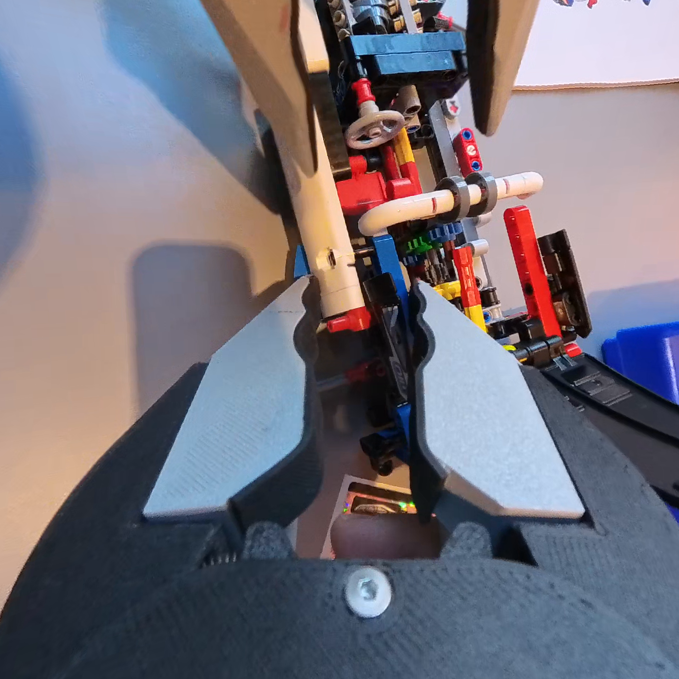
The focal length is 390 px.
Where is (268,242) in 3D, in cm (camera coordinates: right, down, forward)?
(-3.2, -4.6, 18.3)

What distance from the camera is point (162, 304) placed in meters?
0.17

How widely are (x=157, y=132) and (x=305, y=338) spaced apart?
13.2 centimetres

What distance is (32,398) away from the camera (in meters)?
0.16

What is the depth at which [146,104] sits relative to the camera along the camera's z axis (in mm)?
172

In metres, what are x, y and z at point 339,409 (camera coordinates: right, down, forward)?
(0.001, 0.032, 0.189)

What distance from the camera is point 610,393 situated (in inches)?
5.28

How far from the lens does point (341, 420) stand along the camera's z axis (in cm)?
18.9

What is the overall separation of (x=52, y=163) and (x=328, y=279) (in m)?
0.12

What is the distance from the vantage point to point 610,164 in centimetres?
23.3

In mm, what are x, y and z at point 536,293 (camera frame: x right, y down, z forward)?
(84, -20, 158)

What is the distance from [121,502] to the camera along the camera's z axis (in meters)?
0.07

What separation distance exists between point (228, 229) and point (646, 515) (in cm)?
17.3

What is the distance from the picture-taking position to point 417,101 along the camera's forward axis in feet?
0.51

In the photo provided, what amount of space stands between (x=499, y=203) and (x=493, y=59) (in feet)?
0.43

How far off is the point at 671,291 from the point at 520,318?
15.4 cm

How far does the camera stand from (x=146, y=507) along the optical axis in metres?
0.07

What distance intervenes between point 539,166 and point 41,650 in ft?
0.88
